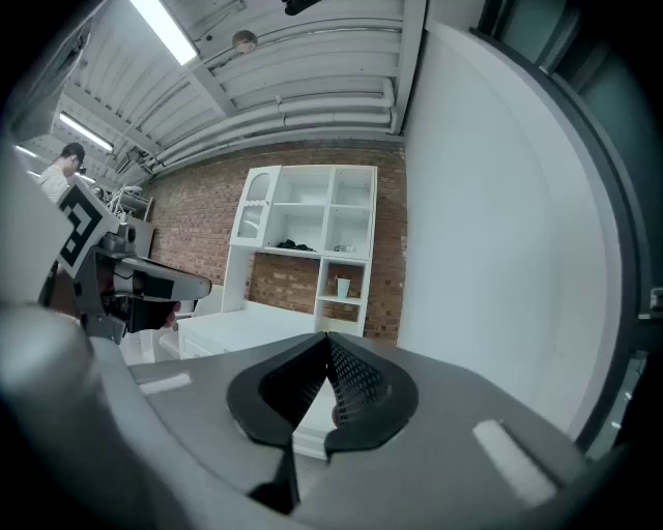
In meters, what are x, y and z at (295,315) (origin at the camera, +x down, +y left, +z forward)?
(0.440, 0.250, 1.155)

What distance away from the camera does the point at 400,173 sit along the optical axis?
4.276 feet

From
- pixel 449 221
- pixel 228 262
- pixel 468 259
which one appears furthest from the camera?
pixel 228 262

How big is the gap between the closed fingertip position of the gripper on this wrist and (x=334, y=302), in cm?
114.6

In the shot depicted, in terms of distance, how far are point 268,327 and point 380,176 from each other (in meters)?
1.548

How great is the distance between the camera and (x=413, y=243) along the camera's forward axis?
41.58 inches

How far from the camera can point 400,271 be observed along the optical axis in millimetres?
1180

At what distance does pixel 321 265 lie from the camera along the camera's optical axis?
0.943 m

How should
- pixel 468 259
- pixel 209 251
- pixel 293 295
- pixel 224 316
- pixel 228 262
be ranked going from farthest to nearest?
pixel 209 251 > pixel 293 295 > pixel 228 262 > pixel 224 316 > pixel 468 259

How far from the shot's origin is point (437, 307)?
25.38 inches

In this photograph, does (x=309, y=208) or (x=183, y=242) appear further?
(x=183, y=242)

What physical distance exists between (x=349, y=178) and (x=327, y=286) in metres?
0.867

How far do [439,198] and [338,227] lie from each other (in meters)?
0.729

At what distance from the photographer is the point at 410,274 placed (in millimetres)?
1060

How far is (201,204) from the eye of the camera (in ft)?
5.294

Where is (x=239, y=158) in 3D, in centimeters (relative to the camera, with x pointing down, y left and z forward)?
(-126.1, 111.6, 163.1)

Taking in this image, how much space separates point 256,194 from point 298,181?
379 mm

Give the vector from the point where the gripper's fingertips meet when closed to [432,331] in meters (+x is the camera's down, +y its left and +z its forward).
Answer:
(0.308, -0.519, 0.538)

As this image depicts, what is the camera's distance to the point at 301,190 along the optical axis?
1.315 m

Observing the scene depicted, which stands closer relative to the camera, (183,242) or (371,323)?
(371,323)

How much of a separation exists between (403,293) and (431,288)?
0.436 m

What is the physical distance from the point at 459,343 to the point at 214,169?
2823 mm

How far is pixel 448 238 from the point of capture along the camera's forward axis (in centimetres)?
62.7

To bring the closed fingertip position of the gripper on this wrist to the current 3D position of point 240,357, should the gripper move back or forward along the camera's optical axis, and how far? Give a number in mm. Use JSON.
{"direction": "back", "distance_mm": 43}

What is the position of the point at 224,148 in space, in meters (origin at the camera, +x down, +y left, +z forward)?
(-1.522, 1.435, 1.662)

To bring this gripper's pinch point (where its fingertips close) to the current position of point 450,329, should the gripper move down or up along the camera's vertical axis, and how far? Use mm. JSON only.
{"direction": "down", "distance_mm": 240}

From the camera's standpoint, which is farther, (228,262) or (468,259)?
(228,262)
